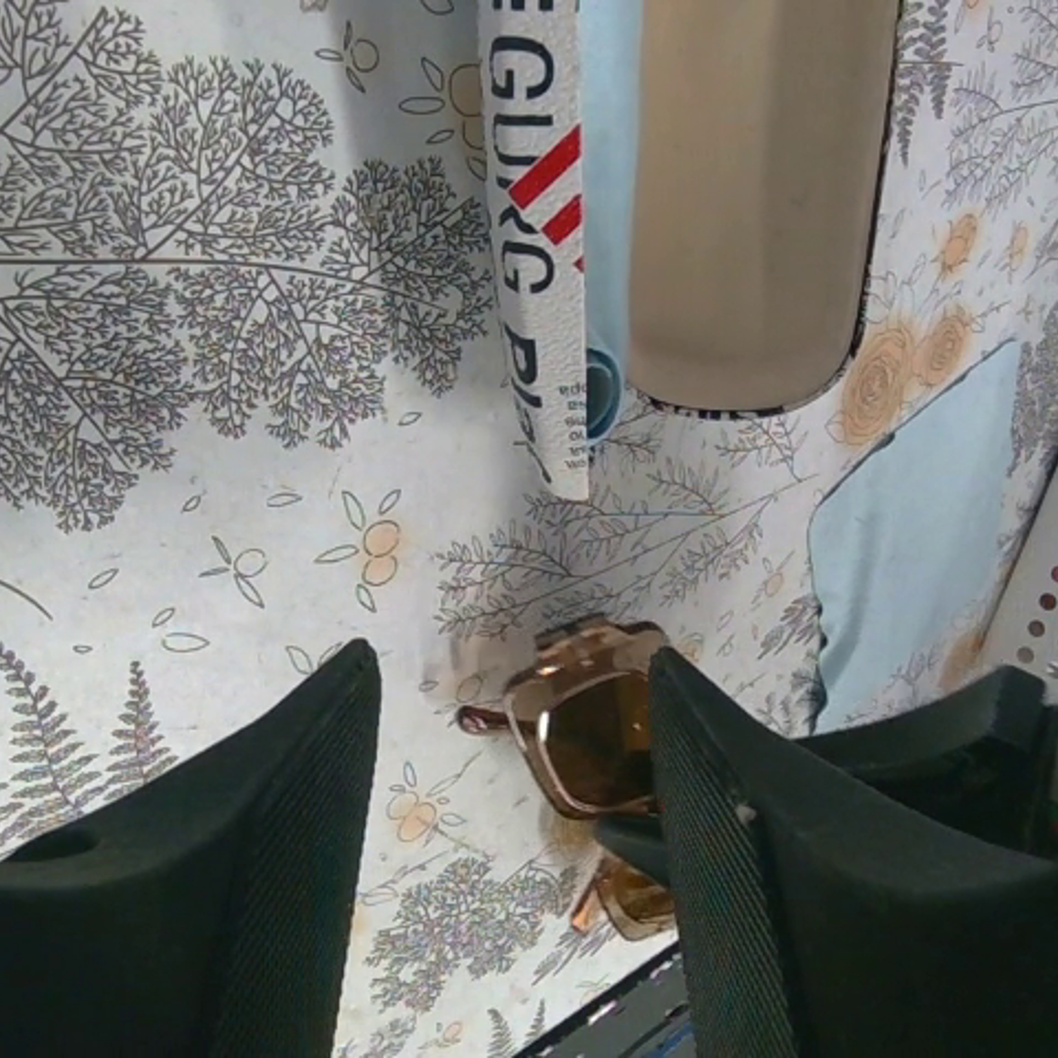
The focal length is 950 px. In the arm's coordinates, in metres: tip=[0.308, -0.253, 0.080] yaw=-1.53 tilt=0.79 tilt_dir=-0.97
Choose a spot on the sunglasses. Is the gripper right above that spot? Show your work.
Sunglasses: at (594, 728)
Going straight down, the gripper lands at: (293, 504)
Gap right in the picture ≈ 0.060 m
Gap up in the picture ≈ -0.071 m
Picture right, in the arm's axes = (cos(yaw), sin(yaw)) = (cos(-1.53), sin(-1.53)) = (0.041, -0.999)
Picture up, in the arm's axes = (-sin(yaw), cos(yaw)) = (0.999, 0.041)
Move = gap right × picture right + gap up × picture up = 0.060 × (0.041, -0.999) + (-0.071) × (0.999, 0.041) = (-0.068, -0.063) m
Goal = tip + move = (0.308, -0.253) + (-0.068, -0.063) = (0.240, -0.316) m
Length of the move = √((-0.068)² + (-0.063)²) = 0.093 m
Lined up (within 0.02 m)? 0.093 ≥ 0.02, so no
